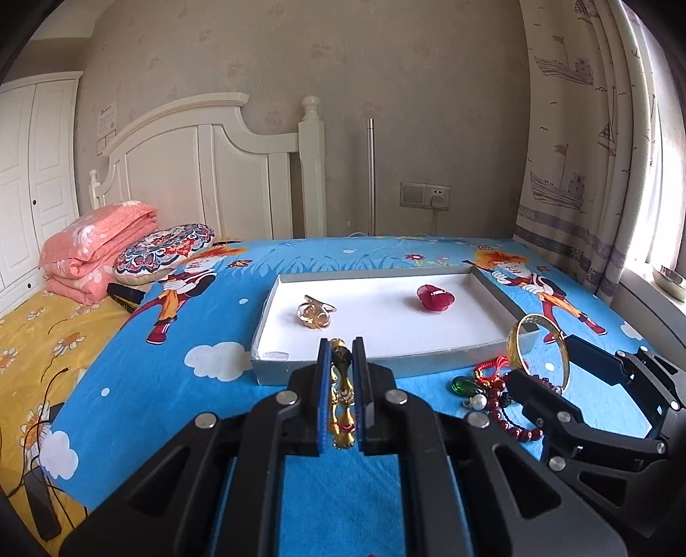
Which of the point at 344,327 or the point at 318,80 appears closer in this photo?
the point at 344,327

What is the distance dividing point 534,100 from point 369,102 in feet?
1.77

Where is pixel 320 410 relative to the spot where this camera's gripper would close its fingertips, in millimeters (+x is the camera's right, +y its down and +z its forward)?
(-6, 6, -54)

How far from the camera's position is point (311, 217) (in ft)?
2.90

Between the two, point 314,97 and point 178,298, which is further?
point 314,97

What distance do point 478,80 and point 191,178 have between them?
1.16 metres

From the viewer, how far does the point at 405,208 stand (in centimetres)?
88.0

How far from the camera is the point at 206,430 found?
6.1 centimetres

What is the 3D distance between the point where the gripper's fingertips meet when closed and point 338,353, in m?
0.007

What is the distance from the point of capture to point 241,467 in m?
0.05

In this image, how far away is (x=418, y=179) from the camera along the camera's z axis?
0.83m

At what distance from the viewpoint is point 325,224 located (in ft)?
3.02

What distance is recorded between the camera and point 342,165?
0.85 meters

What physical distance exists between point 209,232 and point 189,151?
17.03 inches

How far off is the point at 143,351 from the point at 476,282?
0.46 meters

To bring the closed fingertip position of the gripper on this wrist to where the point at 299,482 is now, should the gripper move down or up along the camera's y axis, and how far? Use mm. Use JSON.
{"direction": "down", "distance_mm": 99}

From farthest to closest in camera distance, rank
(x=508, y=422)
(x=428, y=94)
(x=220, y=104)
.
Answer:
(x=220, y=104) > (x=428, y=94) > (x=508, y=422)

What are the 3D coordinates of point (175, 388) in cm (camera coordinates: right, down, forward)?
(-16.2, 10.4, 20.5)

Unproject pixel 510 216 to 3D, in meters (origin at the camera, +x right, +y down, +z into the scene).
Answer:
(0.619, -0.243, 0.809)

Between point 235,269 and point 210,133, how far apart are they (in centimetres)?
73.7

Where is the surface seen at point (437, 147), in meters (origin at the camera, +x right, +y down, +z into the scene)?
(0.320, -0.455, 0.769)

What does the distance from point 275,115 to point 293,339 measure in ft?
2.87

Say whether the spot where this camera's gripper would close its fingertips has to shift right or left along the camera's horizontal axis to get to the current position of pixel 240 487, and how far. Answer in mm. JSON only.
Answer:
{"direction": "left", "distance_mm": 22}

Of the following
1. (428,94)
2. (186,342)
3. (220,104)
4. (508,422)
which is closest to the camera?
(508,422)

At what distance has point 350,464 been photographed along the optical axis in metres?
0.15

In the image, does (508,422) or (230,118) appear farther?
(230,118)

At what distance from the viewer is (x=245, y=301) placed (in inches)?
13.87
